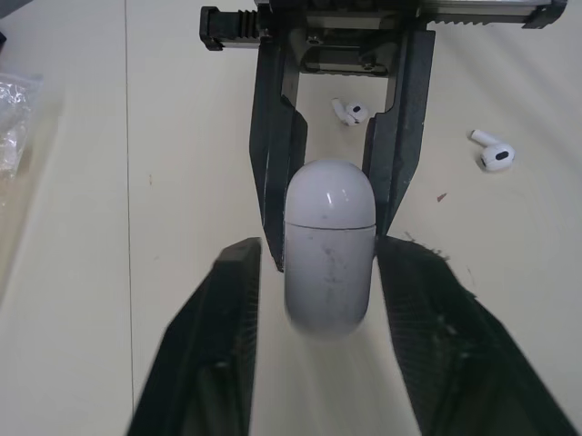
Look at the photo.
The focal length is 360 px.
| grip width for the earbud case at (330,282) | 0.9 inches |
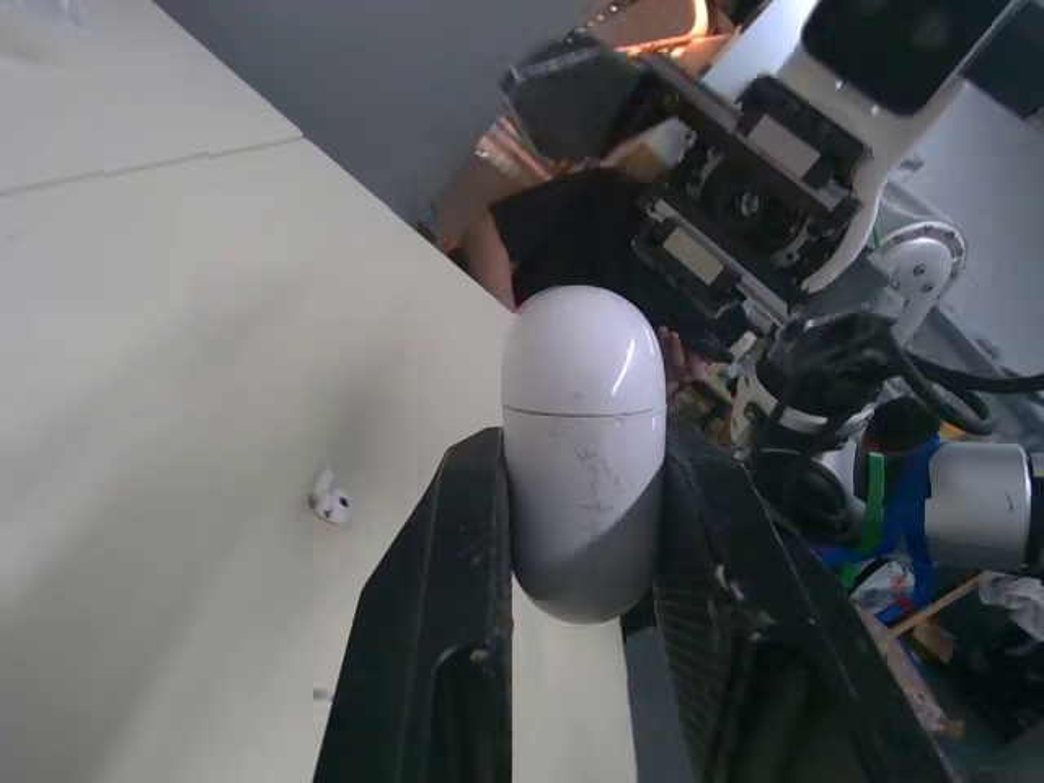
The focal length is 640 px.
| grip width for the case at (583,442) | 0.8 inches |
